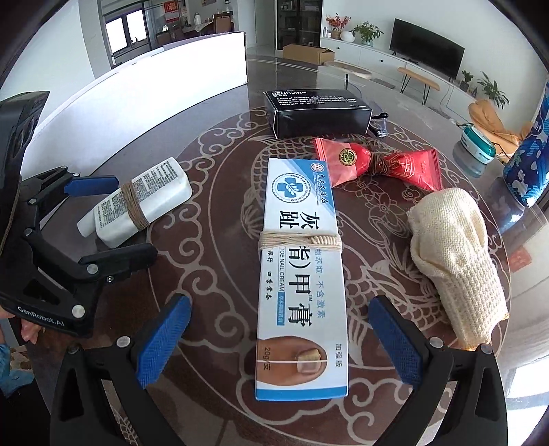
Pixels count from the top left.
Between pixel (338, 341) and pixel (175, 67), the one that lies farther from the camera is pixel (175, 67).
The scene depth at pixel (428, 103) is 156.1 centimetres.
Pixel (372, 378) appears at a camera distance of 8.8 centimetres.
Going straight from pixel (338, 341) to pixel (372, 378) covers 4.3 centimetres.
In this photo, of pixel (397, 356) and pixel (160, 131), the more distant one is pixel (160, 131).
The distance from the camera to pixel (187, 318) is 10.3 centimetres.
